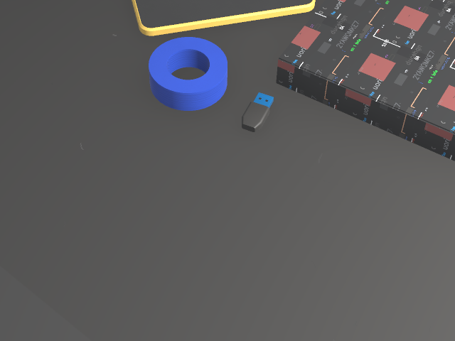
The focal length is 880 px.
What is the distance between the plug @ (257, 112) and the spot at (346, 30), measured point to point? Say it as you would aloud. ten centimetres
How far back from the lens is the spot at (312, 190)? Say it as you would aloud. sixty-one centimetres
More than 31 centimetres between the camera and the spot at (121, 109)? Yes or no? yes
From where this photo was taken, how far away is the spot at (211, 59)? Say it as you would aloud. sixty-six centimetres
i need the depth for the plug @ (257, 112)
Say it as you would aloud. sixty-four centimetres
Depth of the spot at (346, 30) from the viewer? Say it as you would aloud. sixty-seven centimetres
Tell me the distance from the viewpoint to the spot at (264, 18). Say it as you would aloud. seventy-one centimetres
